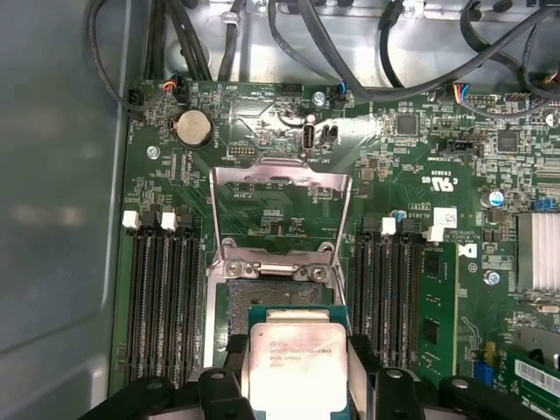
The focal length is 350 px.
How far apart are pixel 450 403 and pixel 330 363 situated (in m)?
0.059

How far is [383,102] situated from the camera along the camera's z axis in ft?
0.660

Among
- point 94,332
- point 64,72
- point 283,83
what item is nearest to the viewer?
point 64,72

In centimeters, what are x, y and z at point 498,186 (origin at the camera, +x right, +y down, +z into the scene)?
(12.6, -1.5, 19.7)

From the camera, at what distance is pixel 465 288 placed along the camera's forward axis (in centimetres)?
19.3

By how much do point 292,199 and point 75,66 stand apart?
0.123 meters

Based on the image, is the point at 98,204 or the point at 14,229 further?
the point at 98,204

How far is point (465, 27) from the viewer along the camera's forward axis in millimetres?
190

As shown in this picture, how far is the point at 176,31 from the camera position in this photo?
0.216 meters

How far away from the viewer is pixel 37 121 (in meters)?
0.132

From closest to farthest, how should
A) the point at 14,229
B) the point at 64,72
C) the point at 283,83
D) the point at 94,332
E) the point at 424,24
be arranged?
the point at 14,229, the point at 64,72, the point at 94,332, the point at 283,83, the point at 424,24

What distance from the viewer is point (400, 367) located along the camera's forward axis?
188 mm

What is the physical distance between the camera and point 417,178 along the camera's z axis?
19.8 cm

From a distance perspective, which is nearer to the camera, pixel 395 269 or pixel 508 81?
pixel 395 269

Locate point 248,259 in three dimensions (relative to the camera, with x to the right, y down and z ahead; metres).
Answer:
(-0.016, 0.025, 0.191)

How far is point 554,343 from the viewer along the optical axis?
14.6cm

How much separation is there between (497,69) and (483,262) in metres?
0.119

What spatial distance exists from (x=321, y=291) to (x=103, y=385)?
131 millimetres

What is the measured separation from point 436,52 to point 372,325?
6.79 inches

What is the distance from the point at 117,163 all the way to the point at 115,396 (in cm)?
13.4

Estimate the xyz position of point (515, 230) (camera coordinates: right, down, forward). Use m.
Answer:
(0.134, 0.009, 0.194)

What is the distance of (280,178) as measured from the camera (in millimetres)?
198

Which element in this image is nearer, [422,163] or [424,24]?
[422,163]
